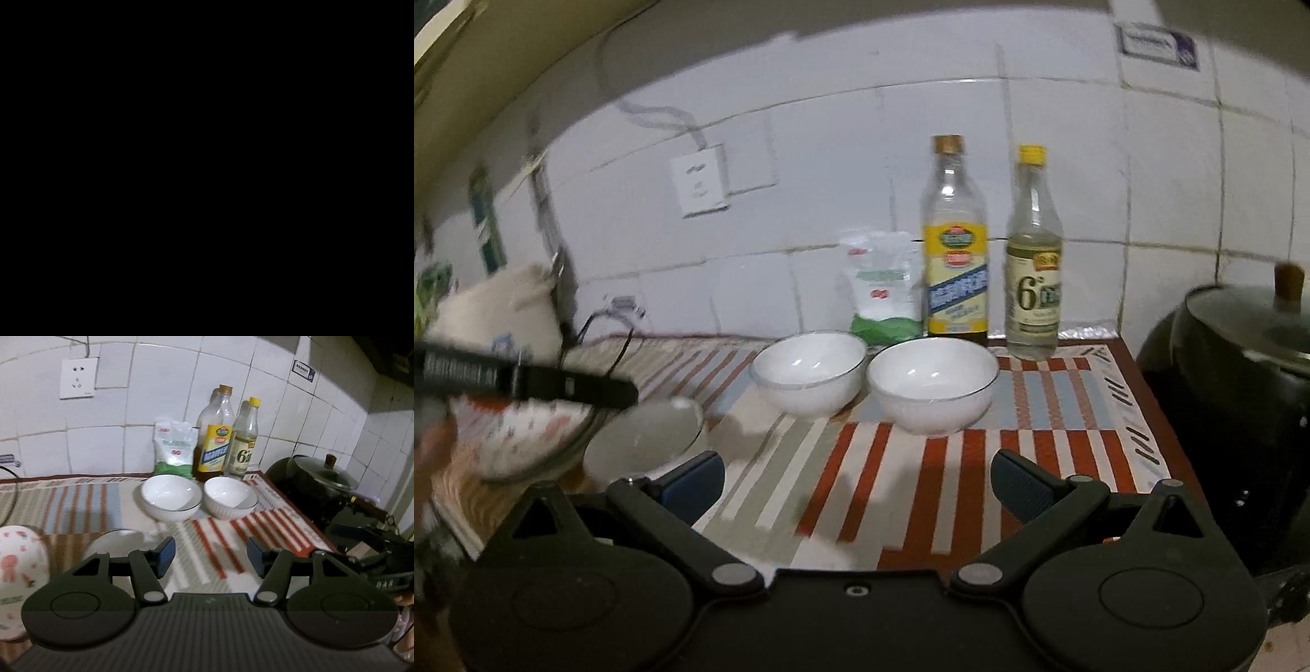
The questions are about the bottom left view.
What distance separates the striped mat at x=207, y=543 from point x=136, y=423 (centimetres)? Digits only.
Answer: 32.4
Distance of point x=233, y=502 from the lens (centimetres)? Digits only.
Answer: 45.9
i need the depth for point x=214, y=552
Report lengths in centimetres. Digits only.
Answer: 33.9
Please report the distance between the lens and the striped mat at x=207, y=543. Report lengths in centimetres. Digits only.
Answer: 35.5
